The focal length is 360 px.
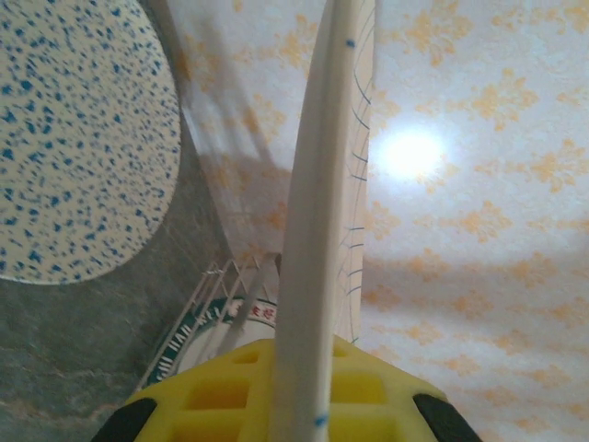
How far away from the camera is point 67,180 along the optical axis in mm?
261

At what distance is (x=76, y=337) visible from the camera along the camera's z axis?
0.981 ft

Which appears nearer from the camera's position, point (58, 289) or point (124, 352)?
point (58, 289)

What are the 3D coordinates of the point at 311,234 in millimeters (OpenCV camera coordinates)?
(4, 2, 66)

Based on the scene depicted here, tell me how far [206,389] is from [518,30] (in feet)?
1.233

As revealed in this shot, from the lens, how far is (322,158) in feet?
0.224

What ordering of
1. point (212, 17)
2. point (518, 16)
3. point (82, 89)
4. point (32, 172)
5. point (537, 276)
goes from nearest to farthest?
point (32, 172)
point (82, 89)
point (518, 16)
point (212, 17)
point (537, 276)

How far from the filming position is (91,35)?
0.913 feet

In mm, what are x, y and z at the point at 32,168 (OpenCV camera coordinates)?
(-170, -36, 237)

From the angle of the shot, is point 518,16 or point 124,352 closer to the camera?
point 518,16

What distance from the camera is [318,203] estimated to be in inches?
2.61

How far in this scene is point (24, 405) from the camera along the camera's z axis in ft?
0.849

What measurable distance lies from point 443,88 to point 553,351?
421 mm

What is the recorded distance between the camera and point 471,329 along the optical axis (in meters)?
0.531

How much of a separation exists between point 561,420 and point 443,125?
0.564 meters

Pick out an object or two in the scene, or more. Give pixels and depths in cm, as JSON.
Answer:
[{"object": "speckled plate", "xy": [73, 138], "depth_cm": 26.5}]

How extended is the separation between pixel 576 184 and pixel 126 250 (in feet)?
1.467

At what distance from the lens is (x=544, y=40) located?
308mm
